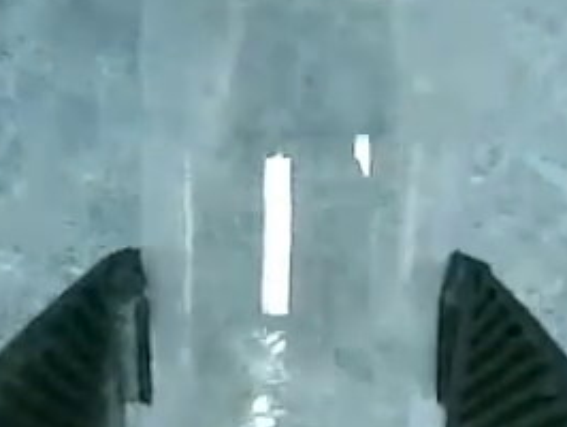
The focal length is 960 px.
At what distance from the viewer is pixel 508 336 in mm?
110

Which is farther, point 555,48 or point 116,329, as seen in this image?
point 555,48

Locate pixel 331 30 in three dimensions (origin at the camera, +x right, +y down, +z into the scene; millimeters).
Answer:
(7, -26, 135)

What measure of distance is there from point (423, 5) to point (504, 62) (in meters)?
0.015

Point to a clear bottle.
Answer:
(290,88)

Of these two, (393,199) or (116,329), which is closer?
(116,329)

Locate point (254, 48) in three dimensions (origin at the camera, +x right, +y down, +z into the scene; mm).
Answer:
(-4, -24, 136)

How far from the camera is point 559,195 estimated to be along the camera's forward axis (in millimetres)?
145

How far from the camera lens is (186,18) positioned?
13.4cm

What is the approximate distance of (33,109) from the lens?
13.9 cm

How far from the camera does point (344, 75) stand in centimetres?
13.7

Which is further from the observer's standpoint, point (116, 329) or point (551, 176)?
point (551, 176)

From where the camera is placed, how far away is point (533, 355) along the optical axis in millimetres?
106

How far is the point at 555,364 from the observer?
104mm

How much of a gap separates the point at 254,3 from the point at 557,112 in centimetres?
4.7

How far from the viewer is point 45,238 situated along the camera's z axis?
5.76 inches

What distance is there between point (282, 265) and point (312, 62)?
0.029 metres

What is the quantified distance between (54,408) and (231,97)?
55mm
